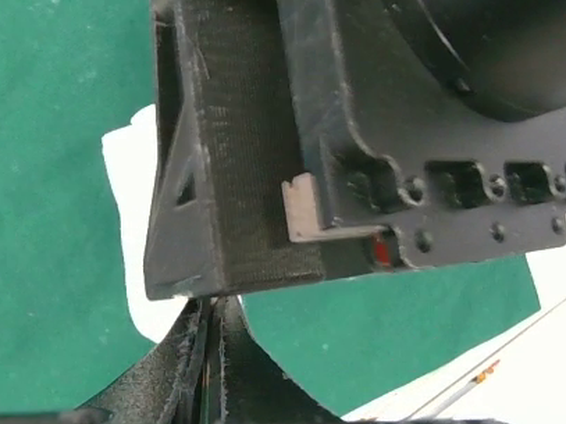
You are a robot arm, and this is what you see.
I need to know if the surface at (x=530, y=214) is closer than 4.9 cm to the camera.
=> No
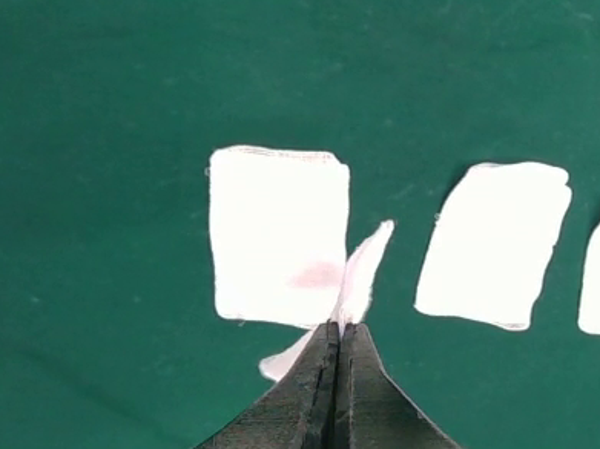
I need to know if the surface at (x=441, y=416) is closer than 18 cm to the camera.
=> No
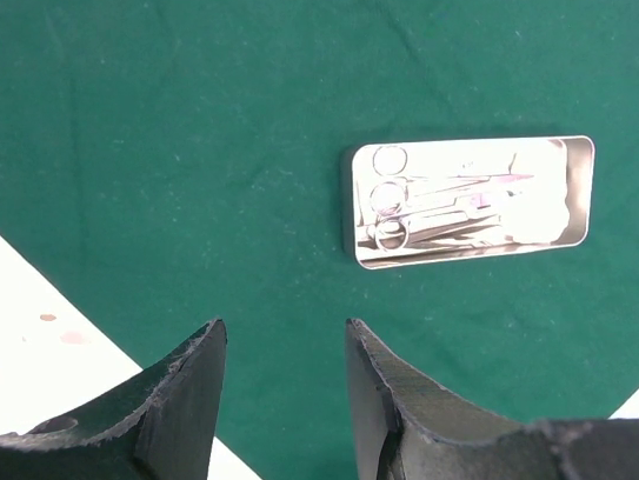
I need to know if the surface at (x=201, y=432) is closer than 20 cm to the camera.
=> Yes
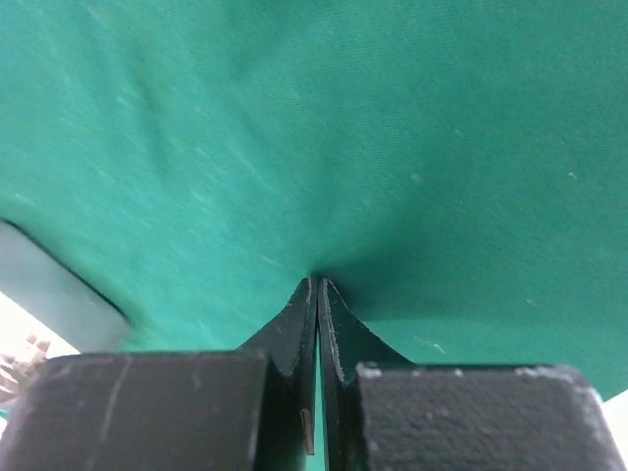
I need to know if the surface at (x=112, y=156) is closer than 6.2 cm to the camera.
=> No
